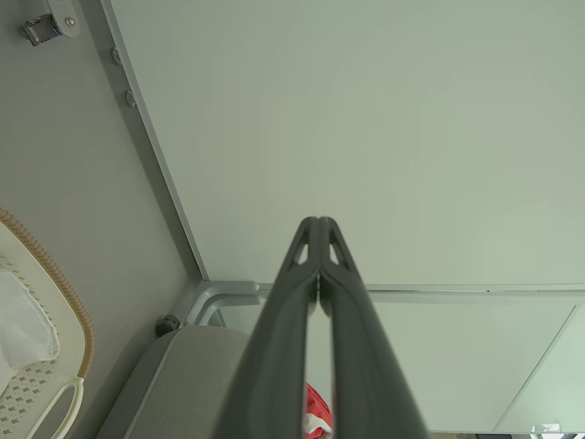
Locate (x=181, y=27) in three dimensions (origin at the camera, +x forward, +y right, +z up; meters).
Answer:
(0.563, -0.213, 0.370)

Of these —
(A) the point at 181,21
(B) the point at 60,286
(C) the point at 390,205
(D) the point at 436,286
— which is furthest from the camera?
(D) the point at 436,286

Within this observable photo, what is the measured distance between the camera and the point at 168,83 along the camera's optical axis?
2.068ft

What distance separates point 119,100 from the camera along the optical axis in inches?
27.43

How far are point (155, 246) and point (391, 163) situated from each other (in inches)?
25.86

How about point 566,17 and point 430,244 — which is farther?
point 430,244

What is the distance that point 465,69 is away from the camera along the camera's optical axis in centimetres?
52.8

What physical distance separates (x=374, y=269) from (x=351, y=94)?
50.3 centimetres

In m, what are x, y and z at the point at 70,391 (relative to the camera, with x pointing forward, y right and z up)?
(0.418, -0.306, -0.237)

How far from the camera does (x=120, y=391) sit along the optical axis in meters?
0.710

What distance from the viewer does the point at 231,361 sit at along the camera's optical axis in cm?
67.0

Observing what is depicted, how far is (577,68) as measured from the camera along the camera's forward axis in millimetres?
491

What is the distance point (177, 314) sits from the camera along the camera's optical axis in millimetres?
937

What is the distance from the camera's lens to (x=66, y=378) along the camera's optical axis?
42.2cm

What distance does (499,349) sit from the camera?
98.3cm

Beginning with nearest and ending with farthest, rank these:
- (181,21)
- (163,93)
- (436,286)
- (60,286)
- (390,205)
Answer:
1. (60,286)
2. (181,21)
3. (163,93)
4. (390,205)
5. (436,286)

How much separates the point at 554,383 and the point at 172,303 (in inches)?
56.19

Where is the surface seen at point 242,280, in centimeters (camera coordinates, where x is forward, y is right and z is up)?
(96.9, -15.8, -19.3)

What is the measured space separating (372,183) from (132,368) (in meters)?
0.742

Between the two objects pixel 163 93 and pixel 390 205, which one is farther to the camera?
pixel 390 205

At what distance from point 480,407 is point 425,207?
1102 millimetres

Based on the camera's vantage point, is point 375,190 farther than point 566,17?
Yes

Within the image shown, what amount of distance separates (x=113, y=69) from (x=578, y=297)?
1367 mm
